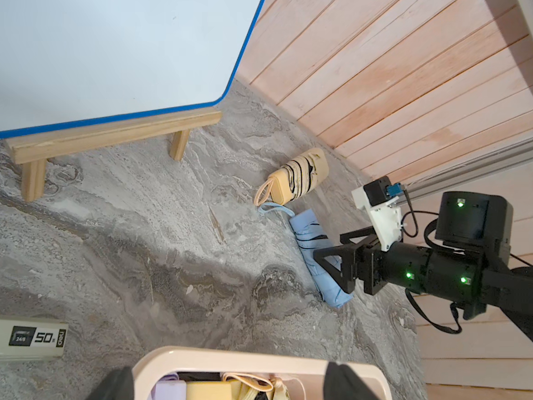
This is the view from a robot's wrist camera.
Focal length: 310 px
quick check: the blue umbrella left or right of the tool tip
Right
If the hand keeps moving straight where it points, how far until the fingertips are level with the blue umbrella?
0.363 meters
